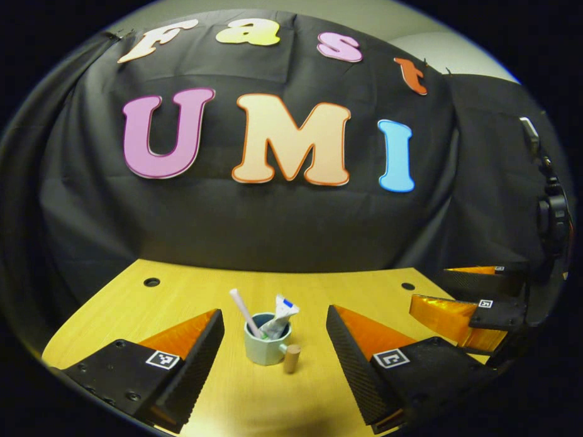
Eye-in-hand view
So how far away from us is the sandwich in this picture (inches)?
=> no sandwich in view
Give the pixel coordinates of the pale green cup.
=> (265, 351)
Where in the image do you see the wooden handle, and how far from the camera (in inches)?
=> (292, 358), 9.4in
